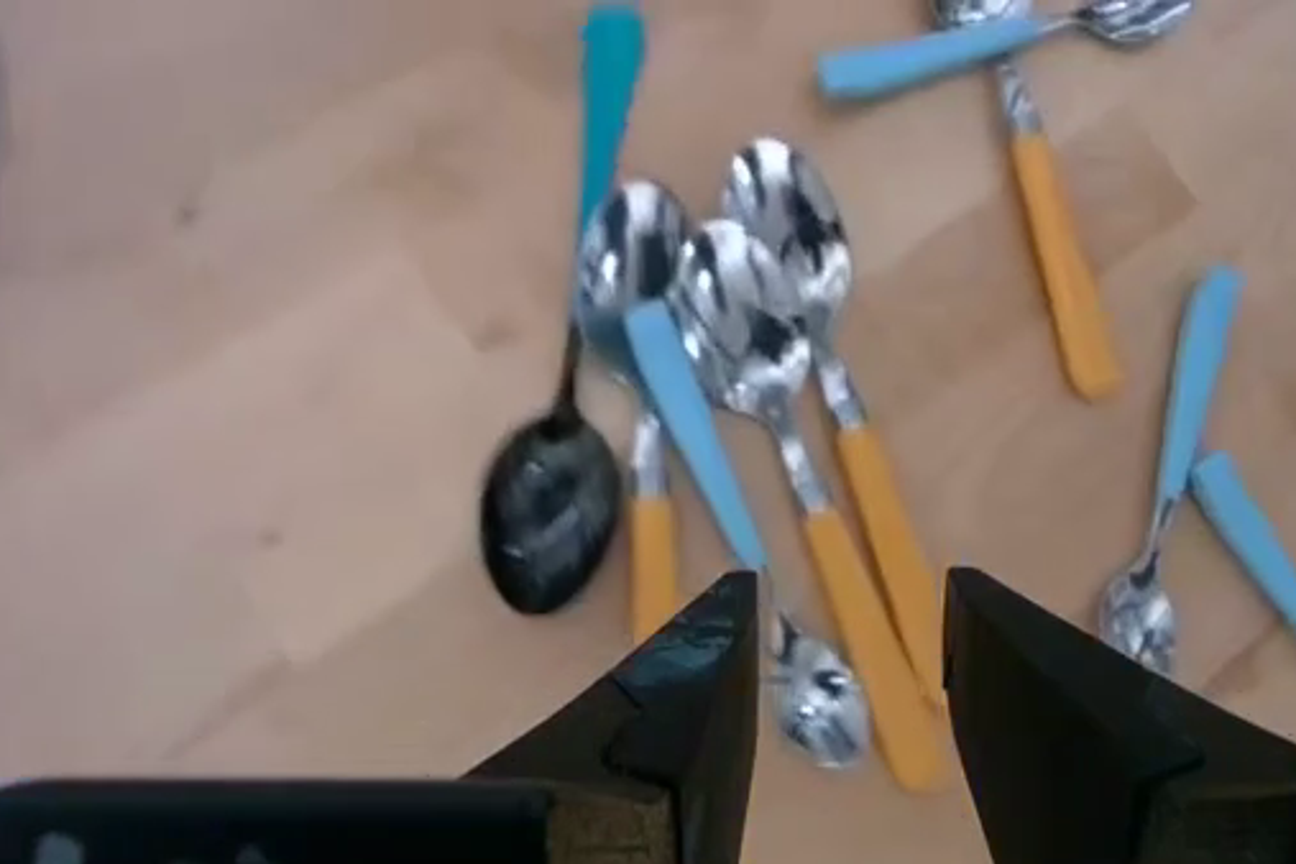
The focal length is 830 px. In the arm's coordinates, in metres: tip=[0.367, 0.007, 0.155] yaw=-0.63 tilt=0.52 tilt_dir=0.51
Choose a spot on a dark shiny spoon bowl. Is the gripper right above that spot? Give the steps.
Dark shiny spoon bowl: pixel (548, 509)
Spot straight below the gripper: (679, 584)
Offset right in the picture: about -0.041 m
Offset up in the picture: about 0.022 m
Picture right, in the arm's axes = (cos(yaw), sin(yaw)) = (cos(-0.63), sin(-0.63)) = (0.808, -0.589)
Picture up, in the arm's axes = (-sin(yaw), cos(yaw)) = (0.589, 0.808)
Move = offset right * picture right + offset up * picture up = -0.041 * (0.808, -0.589) + 0.022 * (0.589, 0.808) = (-0.020, 0.042) m
Target = tip + move = (0.367, 0.007) + (-0.020, 0.042) = (0.347, 0.049) m
Length of the move = sqrt((-0.020)^2 + 0.042^2) = 0.047 m
Lined up (within 0.02 m)? 0.047 >= 0.02, so no
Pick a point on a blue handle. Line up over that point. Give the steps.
Blue handle: pixel (1207, 318)
Spot straight below the gripper: (679, 584)
Offset right in the picture: about 0.190 m
Offset up in the picture: about 0.096 m
Picture right, in the arm's axes = (cos(yaw), sin(yaw)) = (cos(-0.63), sin(-0.63)) = (0.808, -0.589)
Picture up, in the arm's axes = (-sin(yaw), cos(yaw)) = (0.589, 0.808)
Move = offset right * picture right + offset up * picture up = 0.190 * (0.808, -0.589) + 0.096 * (0.589, 0.808) = (0.210, -0.034) m
Target = tip + move = (0.367, 0.007) + (0.210, -0.034) = (0.577, -0.027) m
Length of the move = sqrt(0.210^2 + (-0.034)^2) = 0.213 m
Lined up before the move (within 0.02 m)? 0.213 >= 0.02, so no
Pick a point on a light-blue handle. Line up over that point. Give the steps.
Light-blue handle: pixel (1225, 499)
Spot straight below the gripper: (679, 584)
Offset right in the picture: about 0.195 m
Offset up in the picture: about 0.030 m
Picture right, in the arm's axes = (cos(yaw), sin(yaw)) = (cos(-0.63), sin(-0.63)) = (0.808, -0.589)
Picture up, in the arm's axes = (-sin(yaw), cos(yaw)) = (0.589, 0.808)
Move = offset right * picture right + offset up * picture up = 0.195 * (0.808, -0.589) + 0.030 * (0.589, 0.808) = (0.175, -0.091) m
Target = tip + move = (0.367, 0.007) + (0.175, -0.091) = (0.542, -0.084) m
Length of the move = sqrt(0.175^2 + (-0.091)^2) = 0.197 m
Lined up before the move (within 0.02 m)? 0.197 >= 0.02, so no
